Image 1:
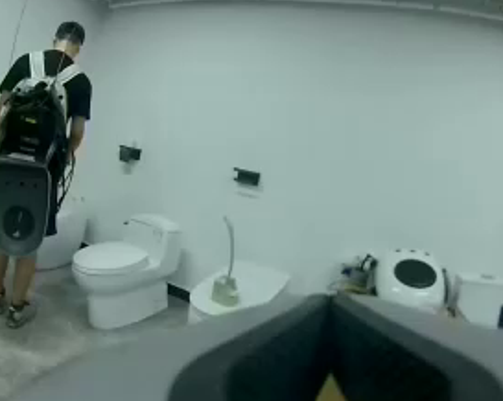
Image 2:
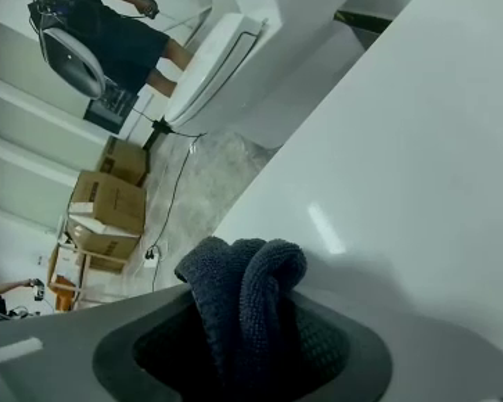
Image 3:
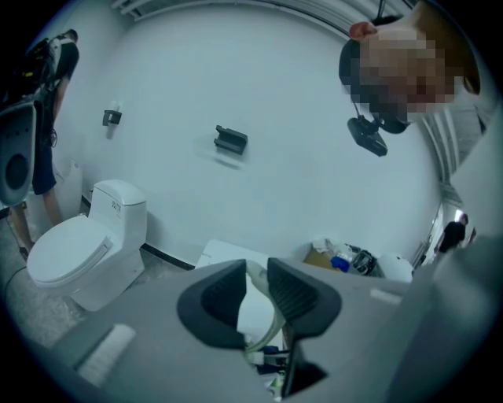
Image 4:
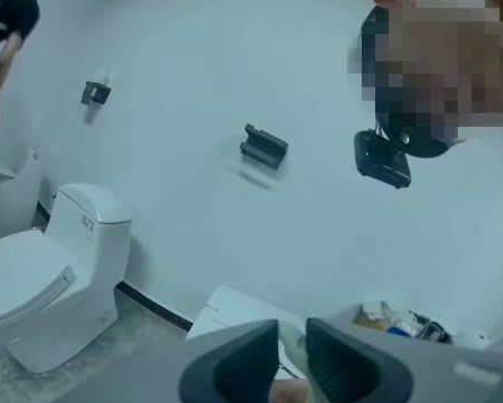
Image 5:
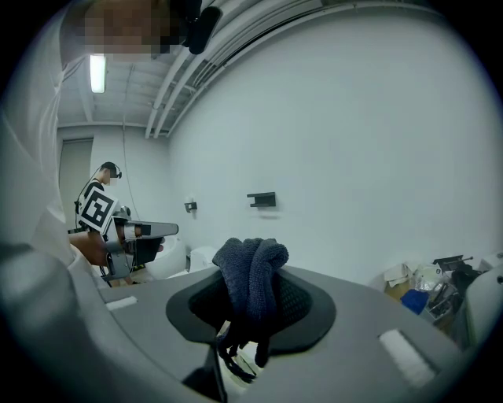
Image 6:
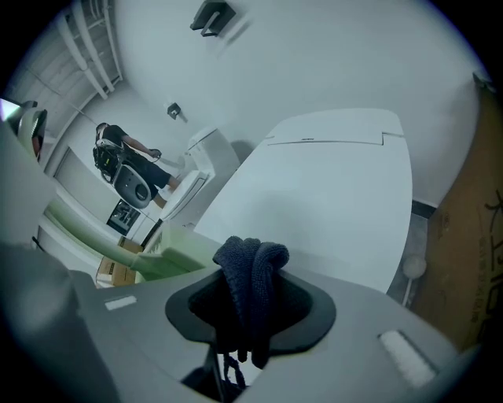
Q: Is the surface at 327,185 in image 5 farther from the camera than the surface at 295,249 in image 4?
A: No
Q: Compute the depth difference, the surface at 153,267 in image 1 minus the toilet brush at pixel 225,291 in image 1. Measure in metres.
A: ~0.52 metres
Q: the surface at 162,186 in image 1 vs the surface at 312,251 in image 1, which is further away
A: The surface at 162,186 in image 1
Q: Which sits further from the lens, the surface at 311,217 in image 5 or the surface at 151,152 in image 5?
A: The surface at 151,152 in image 5
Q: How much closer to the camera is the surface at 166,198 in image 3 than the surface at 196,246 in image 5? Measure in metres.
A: 0.96 metres
